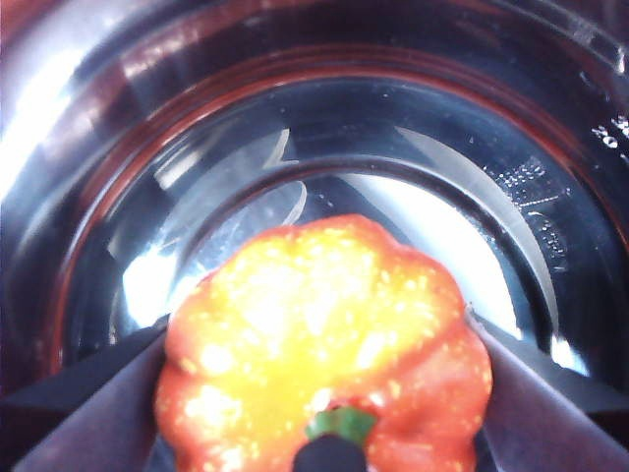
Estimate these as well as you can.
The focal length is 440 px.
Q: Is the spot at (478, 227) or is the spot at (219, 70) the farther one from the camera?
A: The spot at (478, 227) is further away.
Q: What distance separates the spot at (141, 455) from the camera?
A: Estimated at 0.103 m.
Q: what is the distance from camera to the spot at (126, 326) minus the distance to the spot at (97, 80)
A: The spot at (126, 326) is farther by 0.037 m.
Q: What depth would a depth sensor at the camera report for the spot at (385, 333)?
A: Around 0.087 m.
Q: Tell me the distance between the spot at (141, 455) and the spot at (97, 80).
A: Around 0.093 m, point to point.
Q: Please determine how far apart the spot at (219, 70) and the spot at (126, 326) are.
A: ~0.090 m
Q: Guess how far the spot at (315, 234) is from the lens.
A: Estimated at 0.096 m.
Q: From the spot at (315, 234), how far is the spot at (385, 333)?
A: roughly 0.025 m
